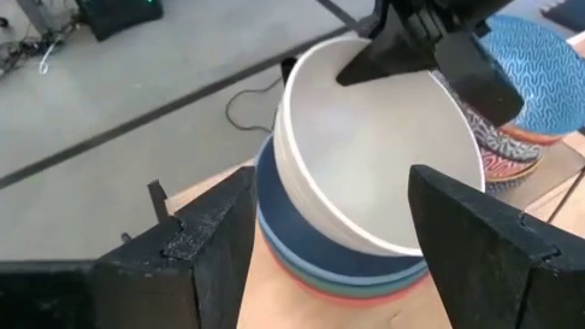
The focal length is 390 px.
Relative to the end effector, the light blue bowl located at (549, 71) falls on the right.
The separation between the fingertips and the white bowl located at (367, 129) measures 20.4 cm.
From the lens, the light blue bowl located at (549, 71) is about 29.7 cm away.
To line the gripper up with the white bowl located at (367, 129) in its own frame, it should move 4.5 cm to the right and 6.0 cm down.
